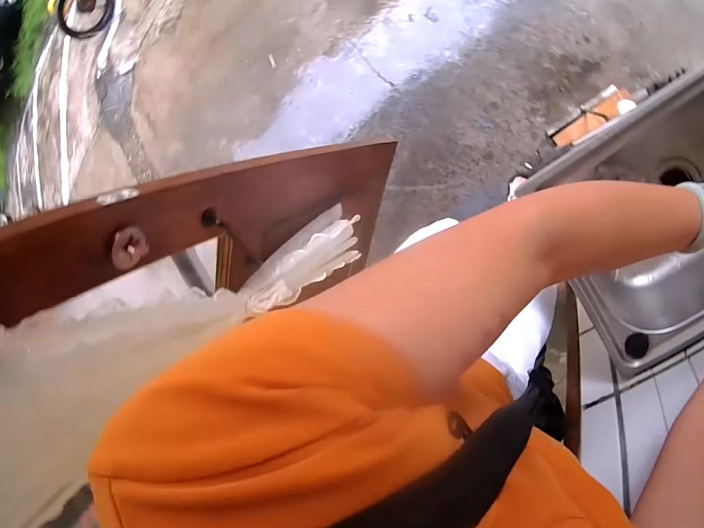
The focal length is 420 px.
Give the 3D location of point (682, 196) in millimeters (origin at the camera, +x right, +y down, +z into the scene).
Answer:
(254, -50, 246)

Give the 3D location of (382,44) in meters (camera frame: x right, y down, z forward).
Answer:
(0.089, -0.735, 1.268)

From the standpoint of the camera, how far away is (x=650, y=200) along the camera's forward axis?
0.24 m

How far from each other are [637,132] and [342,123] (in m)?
1.05

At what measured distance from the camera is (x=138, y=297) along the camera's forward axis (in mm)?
486

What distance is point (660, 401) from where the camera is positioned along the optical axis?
1.421 ft

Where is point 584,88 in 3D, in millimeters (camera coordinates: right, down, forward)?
(694, -532, 1045)

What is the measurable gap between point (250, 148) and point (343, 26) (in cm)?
63.3

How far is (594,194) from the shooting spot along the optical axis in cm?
24.2

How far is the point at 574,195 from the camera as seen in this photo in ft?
0.79

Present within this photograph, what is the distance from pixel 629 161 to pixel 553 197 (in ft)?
1.65

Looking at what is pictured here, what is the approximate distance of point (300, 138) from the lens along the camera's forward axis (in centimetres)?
151.7

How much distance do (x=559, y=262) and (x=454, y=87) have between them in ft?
3.72

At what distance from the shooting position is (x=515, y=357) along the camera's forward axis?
1.701ft

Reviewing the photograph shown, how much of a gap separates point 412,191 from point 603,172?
839mm

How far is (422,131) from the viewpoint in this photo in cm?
129.9

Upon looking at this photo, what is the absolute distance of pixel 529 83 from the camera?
42.84 inches

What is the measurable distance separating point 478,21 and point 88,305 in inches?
49.19
